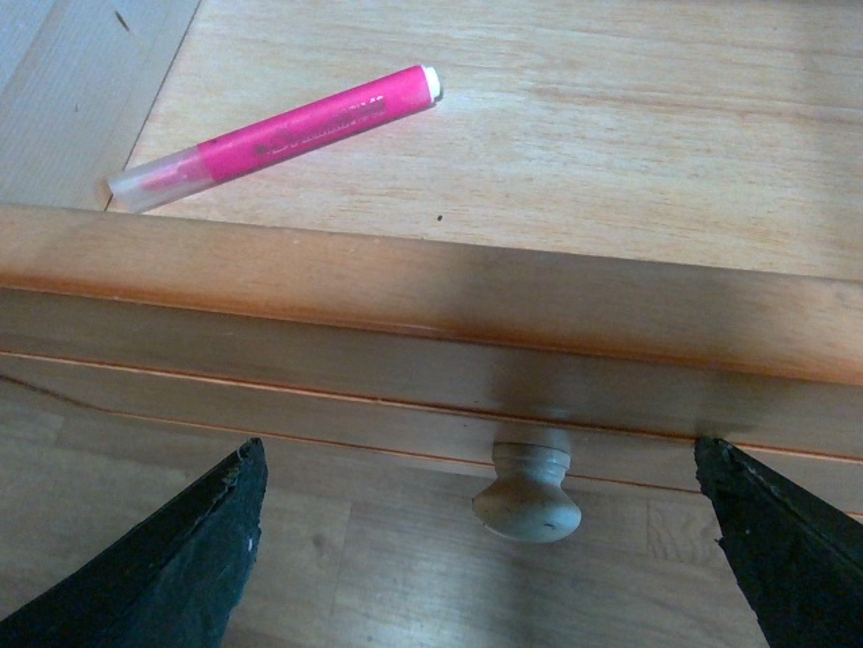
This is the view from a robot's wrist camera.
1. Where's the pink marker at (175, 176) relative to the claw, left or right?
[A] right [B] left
[B] left
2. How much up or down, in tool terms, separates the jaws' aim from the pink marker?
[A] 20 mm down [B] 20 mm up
[B] 20 mm up
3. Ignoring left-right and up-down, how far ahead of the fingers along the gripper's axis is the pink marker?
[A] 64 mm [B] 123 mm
[B] 123 mm
